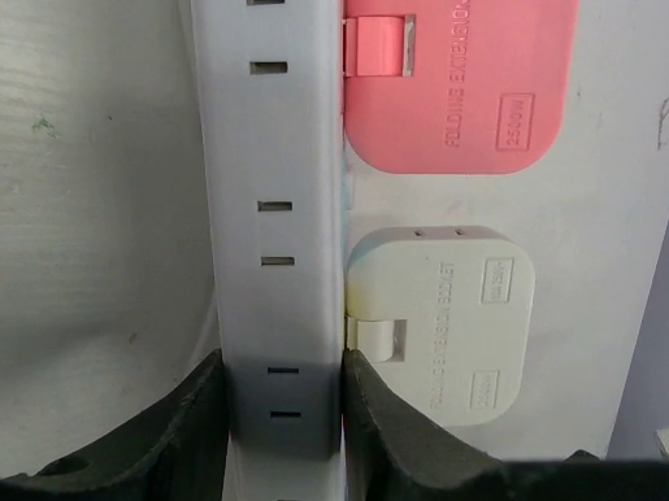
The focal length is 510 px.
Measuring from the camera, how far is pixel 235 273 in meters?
0.116

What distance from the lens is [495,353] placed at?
6.28 inches

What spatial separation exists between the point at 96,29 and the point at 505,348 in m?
0.153

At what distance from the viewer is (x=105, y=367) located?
0.160 m

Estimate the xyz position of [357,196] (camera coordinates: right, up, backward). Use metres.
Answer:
(0.010, 0.023, -0.220)

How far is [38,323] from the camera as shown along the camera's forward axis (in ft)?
0.472

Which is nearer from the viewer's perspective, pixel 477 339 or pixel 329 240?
pixel 329 240

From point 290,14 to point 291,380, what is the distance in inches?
3.25

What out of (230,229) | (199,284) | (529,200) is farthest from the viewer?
(529,200)

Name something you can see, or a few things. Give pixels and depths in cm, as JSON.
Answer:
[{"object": "socket", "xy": [264, 152], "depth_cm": 11.0}]

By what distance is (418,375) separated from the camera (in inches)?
6.22

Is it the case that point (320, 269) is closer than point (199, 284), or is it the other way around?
point (320, 269)

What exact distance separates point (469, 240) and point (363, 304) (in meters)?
0.036

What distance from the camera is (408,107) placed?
0.133 metres

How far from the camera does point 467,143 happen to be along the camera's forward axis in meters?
0.137

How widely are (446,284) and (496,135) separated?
4.4 centimetres

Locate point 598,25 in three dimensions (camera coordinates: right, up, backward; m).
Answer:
(0.169, 0.144, -0.334)

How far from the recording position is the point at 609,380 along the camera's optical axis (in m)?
0.528
